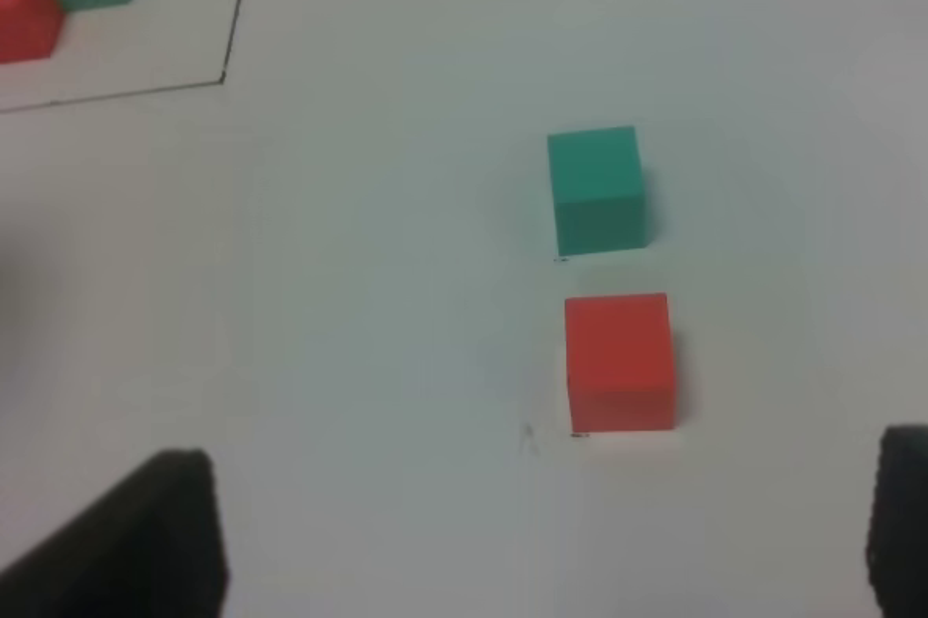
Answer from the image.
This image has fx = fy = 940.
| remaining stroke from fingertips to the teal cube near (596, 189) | 27 centimeters. |
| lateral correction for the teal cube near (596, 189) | Right. |
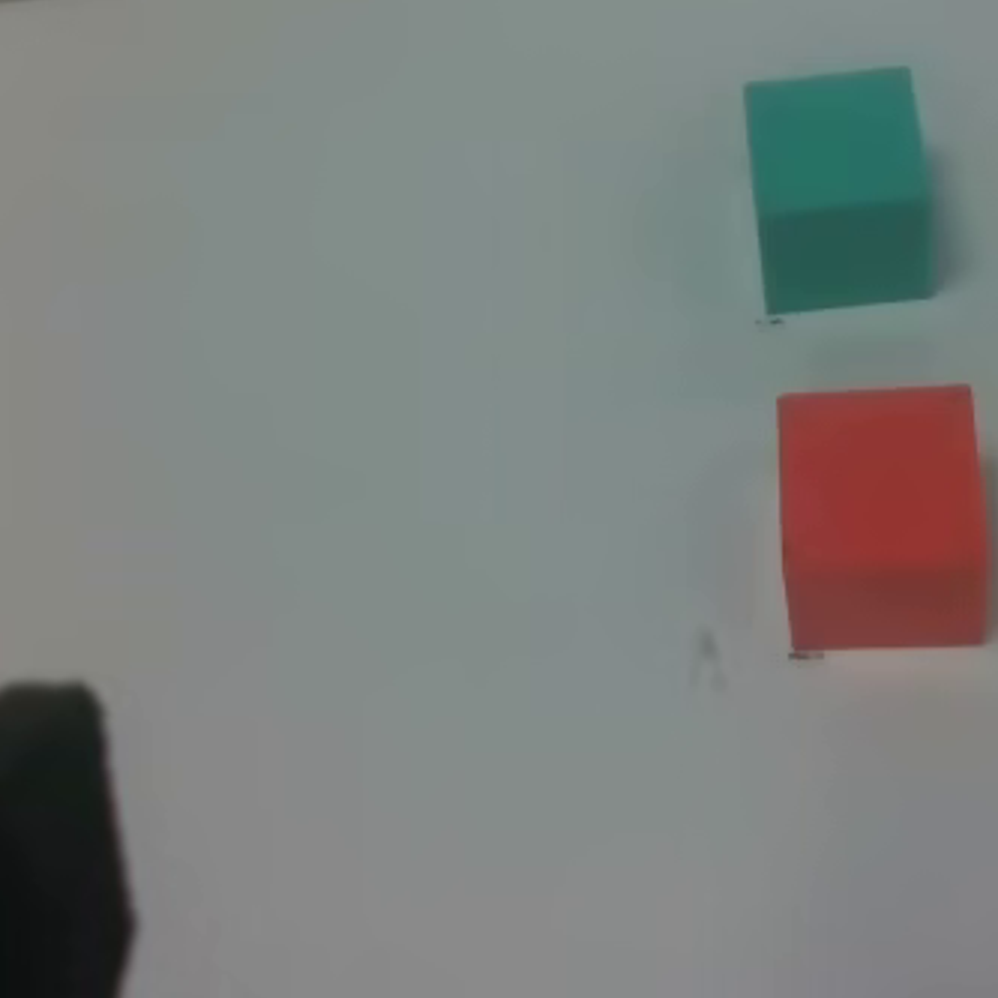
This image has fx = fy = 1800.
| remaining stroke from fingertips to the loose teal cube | 27 centimeters. |
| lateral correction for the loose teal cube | Right. |
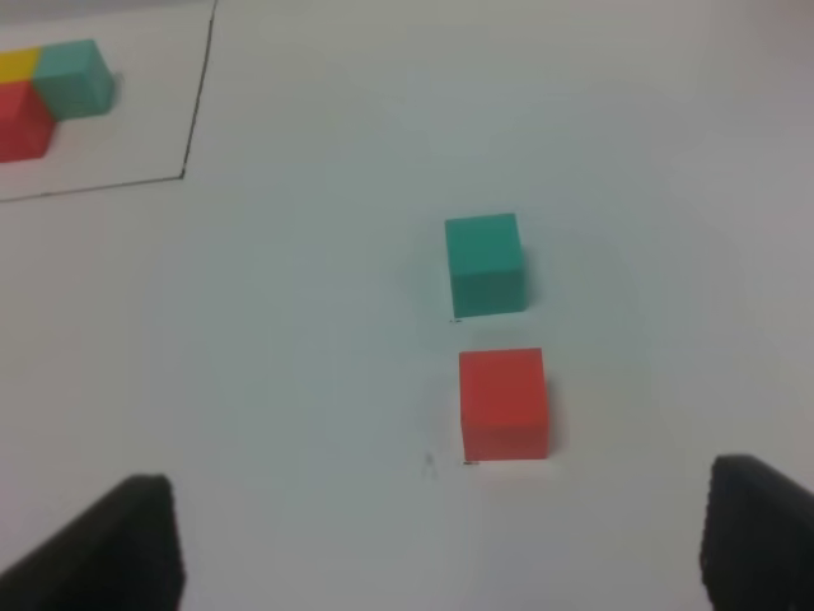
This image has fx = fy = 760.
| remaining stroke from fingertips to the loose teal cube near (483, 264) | 27 centimeters. |
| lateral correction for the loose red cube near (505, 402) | Right. |
